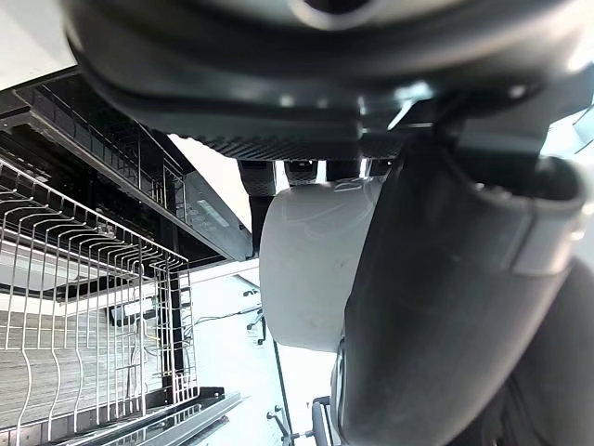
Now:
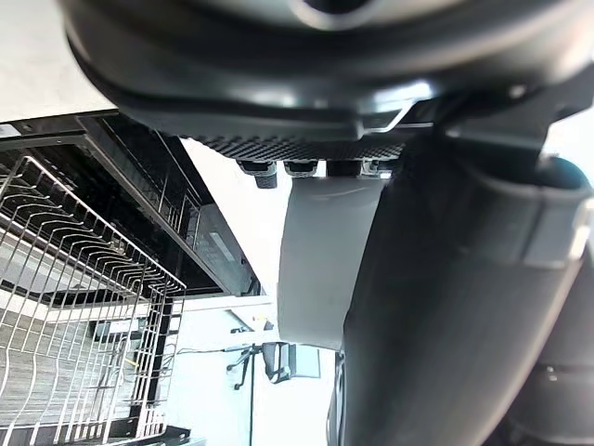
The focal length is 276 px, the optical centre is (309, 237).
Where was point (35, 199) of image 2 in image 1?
[4, 195]
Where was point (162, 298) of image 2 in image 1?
[167, 275]
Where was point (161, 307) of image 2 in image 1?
[167, 283]
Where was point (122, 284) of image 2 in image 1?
[122, 268]
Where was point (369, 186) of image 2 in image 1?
hidden
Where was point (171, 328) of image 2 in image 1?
[182, 301]
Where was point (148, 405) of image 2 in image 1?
[178, 374]
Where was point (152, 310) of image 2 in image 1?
[160, 288]
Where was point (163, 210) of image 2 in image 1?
[145, 185]
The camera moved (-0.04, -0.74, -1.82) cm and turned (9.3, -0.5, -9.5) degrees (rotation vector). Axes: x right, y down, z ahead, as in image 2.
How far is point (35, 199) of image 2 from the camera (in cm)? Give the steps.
Match in image 1: (4, 195)
Lens distortion: too large to triangulate
Estimated depth: about 37.7 cm
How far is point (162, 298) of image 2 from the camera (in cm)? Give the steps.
Match in image 1: (167, 275)
Lens distortion: small
With the camera's turn undone = (167, 275) rotated by (-9.3, 0.5, 9.5) degrees = (158, 297)
Disparity in x = 158 - 162 = -4 px, too small to triangulate
Estimated depth: about 69.6 cm
